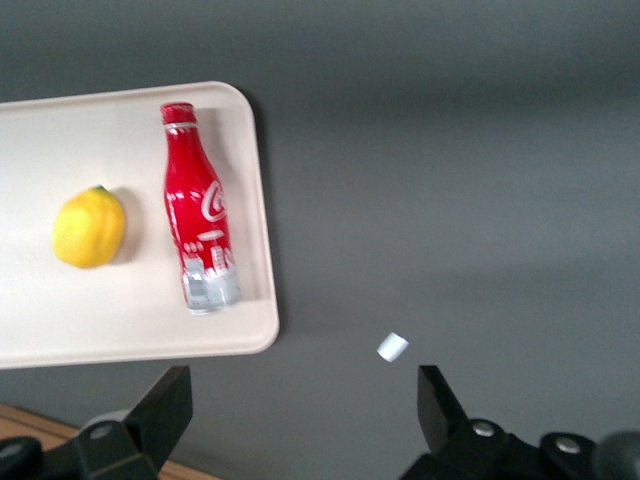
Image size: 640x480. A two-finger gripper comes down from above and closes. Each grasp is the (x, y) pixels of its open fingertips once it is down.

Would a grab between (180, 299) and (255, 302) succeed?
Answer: No

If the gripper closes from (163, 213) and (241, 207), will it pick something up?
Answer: Yes

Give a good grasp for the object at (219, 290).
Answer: [[167, 221], [241, 211]]

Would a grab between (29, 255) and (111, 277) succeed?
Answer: No

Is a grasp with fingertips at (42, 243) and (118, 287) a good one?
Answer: No

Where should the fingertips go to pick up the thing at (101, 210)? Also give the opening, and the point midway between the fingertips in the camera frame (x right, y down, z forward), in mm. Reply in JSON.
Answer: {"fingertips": [[72, 187], [119, 269]], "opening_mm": 88, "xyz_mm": [-220, -10, 369]}

